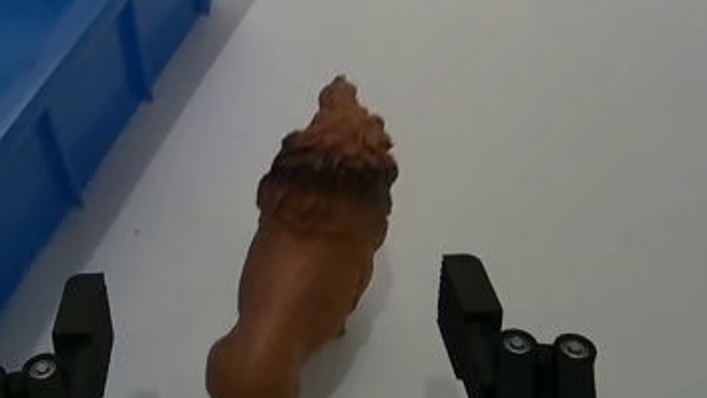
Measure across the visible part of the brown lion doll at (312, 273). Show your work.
True size: about 3.0 cm
Edge pixels: (248, 255), (364, 289)
Size in pixels = sqrt((364 - 248)^2 + (289 - 255)^2) = 121 px
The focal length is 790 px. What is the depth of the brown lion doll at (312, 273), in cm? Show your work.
Distance from the camera = focal length * true size / size in pixels = 790 * 3.0 / 121 = 19.6 cm
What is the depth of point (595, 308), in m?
0.234
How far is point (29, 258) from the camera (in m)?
0.234
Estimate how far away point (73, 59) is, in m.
0.204
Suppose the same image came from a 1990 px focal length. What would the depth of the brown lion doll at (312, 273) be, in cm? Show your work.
Distance from the camera = focal length * true size / size in pixels = 1990 * 3.0 / 121 = 49.3 cm
